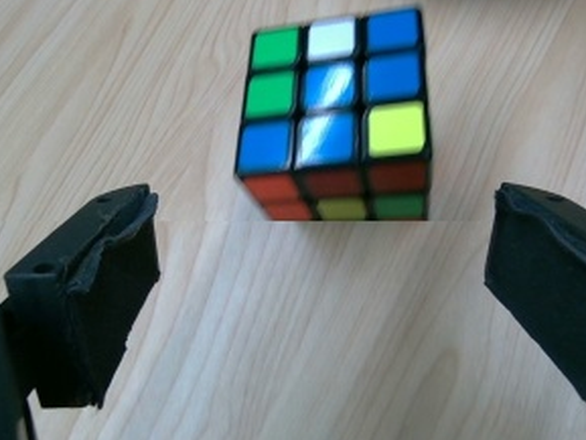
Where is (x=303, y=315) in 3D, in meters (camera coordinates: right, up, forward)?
(0.004, -0.036, 0.165)

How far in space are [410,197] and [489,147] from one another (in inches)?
2.00

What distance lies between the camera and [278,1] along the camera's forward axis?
0.24 meters

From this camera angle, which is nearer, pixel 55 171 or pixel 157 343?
pixel 157 343

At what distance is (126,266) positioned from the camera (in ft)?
0.28

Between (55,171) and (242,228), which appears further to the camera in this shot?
(55,171)

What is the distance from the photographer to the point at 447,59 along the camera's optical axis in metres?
0.19

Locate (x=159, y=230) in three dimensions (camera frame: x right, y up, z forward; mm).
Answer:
(-60, -5, 198)

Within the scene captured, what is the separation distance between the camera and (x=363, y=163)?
0.397 feet

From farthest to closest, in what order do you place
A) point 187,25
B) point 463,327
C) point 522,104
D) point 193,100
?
point 187,25 → point 193,100 → point 522,104 → point 463,327

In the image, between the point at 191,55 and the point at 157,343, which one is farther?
the point at 191,55

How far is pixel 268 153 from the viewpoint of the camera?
0.13 m

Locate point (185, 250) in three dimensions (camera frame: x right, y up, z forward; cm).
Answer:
(-4.6, -1.3, 19.0)

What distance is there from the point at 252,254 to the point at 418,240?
66 mm

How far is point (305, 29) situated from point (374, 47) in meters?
0.03

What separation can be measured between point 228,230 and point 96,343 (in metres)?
0.12

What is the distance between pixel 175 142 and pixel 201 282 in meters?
0.07

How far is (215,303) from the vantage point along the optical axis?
176 mm

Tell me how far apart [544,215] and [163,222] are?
0.16 meters

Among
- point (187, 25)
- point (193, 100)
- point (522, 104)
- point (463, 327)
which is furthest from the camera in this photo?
point (187, 25)

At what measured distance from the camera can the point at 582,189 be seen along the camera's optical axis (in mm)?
156

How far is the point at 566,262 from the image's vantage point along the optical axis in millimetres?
78

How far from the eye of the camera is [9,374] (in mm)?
56
